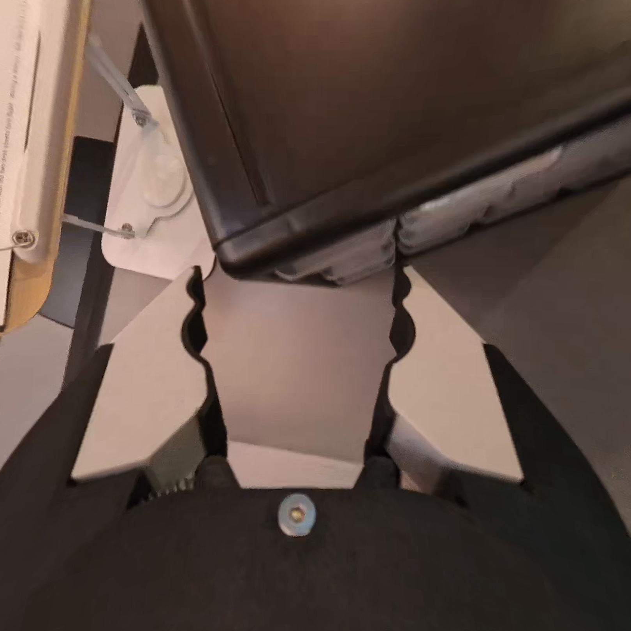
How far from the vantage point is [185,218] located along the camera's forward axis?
0.357 meters

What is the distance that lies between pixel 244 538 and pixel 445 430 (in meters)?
0.044

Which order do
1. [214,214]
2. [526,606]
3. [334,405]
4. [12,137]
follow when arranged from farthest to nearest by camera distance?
[334,405], [12,137], [214,214], [526,606]

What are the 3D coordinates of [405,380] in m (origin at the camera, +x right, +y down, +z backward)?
(0.022, 0.015, -0.079)

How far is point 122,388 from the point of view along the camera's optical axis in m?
0.073

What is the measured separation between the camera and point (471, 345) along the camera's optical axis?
0.090 meters

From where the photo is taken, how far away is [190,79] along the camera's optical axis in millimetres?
113

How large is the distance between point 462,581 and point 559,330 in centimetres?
29.9

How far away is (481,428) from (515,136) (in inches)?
3.20

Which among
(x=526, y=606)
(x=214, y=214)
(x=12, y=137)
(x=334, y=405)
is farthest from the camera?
(x=334, y=405)

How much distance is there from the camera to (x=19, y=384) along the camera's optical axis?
443 mm

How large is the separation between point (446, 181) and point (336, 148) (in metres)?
0.037

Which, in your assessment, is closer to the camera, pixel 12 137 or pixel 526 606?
pixel 526 606

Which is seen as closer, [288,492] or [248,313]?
[288,492]

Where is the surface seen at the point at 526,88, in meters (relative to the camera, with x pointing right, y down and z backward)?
(0.059, -0.064, -0.088)

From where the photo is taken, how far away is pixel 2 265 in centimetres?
19.6

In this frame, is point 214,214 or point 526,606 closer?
point 526,606

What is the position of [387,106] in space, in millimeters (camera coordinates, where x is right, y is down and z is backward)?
(23, -67, -97)

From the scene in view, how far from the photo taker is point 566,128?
89 millimetres

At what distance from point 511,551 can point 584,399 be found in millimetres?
303

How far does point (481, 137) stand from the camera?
0.092 m

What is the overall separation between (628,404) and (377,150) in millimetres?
313

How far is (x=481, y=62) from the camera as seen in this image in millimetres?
90
